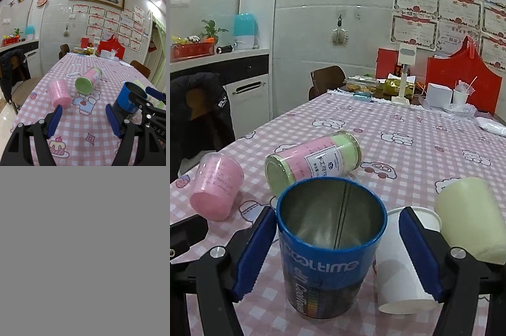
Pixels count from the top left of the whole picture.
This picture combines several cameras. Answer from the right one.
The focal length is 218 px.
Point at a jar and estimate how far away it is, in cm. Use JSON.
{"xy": [313, 160], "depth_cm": 27.3}
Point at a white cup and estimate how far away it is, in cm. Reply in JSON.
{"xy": [402, 280], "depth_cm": 14.0}
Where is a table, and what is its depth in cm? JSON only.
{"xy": [460, 150], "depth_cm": 47.1}
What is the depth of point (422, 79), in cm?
115.6
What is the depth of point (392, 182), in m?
0.34
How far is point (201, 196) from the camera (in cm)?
21.2
